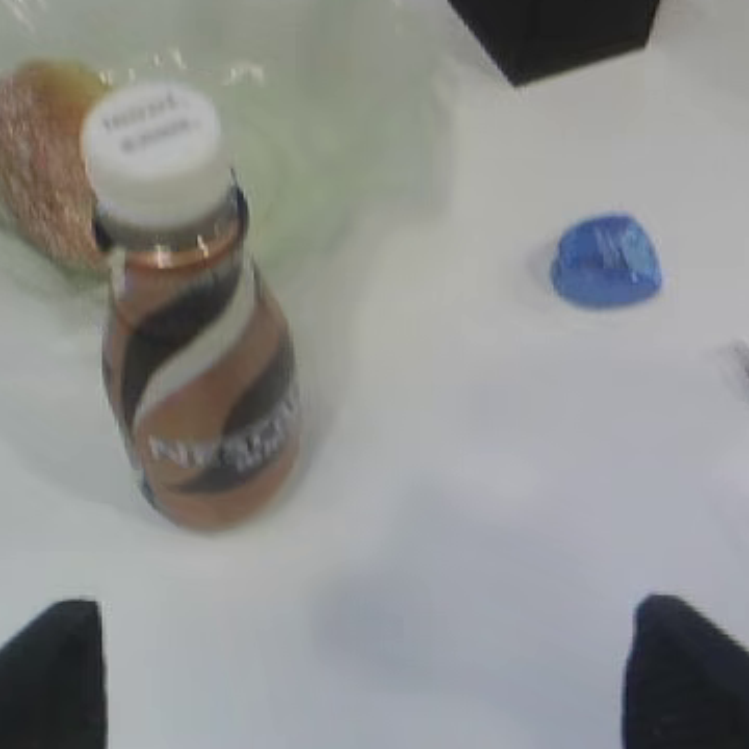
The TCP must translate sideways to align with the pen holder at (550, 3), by 8.4 centimeters to the right.
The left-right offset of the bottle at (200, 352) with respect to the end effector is 4.1 centimeters to the left.
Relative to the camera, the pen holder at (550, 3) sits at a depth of 44.4 centimeters.
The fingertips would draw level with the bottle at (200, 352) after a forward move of 15.3 centimeters.
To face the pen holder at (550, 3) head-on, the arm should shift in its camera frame up.
